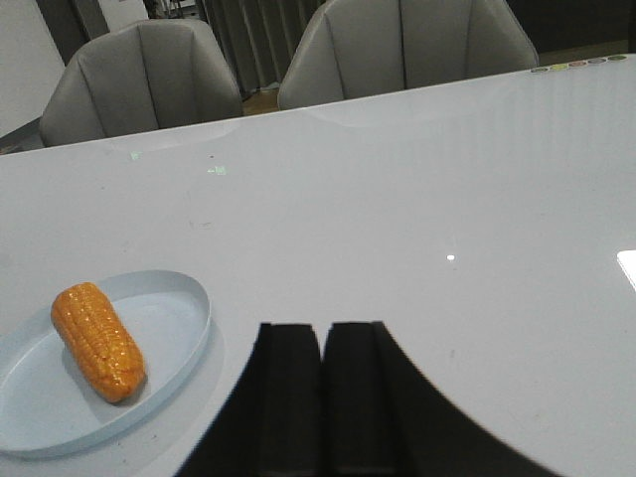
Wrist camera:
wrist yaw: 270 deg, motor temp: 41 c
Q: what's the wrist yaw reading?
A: 270 degrees
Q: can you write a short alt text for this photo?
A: a robot gripper over a shiny white table with a toy-like piece of food on a dish and chairs behind.
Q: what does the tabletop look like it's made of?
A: it looks like a smooth, glossy laminate or something similar.
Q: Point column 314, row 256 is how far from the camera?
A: 45cm
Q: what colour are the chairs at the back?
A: grey
